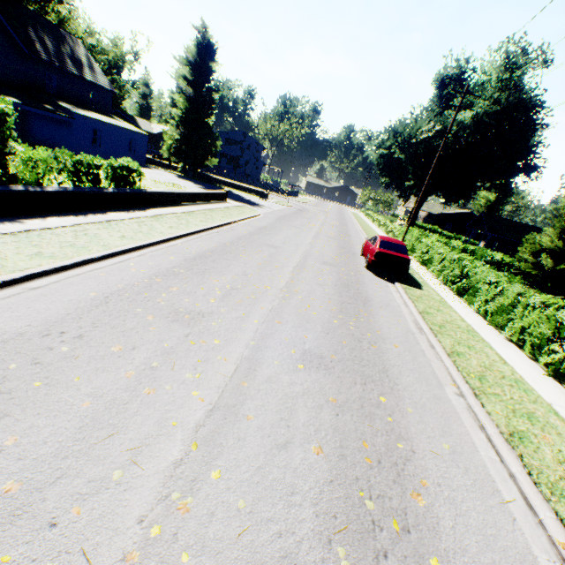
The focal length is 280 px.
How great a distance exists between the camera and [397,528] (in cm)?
298

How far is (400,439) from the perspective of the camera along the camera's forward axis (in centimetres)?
417

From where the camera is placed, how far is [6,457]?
8.62 ft

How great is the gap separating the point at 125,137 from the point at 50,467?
1419 inches

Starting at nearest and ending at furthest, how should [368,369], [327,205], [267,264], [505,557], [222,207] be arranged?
1. [505,557]
2. [368,369]
3. [267,264]
4. [222,207]
5. [327,205]

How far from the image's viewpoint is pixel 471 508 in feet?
11.3

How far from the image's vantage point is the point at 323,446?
3.69m

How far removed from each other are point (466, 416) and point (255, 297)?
16.6 ft

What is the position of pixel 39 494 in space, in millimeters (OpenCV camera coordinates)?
(-2100, 1833, 2439)

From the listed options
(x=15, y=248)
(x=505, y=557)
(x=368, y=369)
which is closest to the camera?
(x=505, y=557)

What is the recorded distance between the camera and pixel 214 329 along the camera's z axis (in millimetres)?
5512

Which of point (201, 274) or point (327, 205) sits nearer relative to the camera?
point (201, 274)

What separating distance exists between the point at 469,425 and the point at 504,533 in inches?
72.9

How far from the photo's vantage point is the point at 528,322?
28.6 ft

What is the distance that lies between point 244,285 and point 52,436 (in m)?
5.41

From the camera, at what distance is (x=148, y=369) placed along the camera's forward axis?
4102mm

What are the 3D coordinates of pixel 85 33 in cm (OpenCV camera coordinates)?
(-2591, -3263, 3709)

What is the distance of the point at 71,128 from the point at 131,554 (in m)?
32.3

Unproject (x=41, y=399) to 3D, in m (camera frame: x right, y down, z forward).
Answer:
(-2.77, 1.34, 3.24)

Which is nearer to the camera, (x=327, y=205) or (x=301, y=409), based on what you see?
(x=301, y=409)

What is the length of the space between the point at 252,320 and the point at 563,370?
8118mm

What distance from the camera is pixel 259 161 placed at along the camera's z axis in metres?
56.3

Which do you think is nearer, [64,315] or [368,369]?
[64,315]
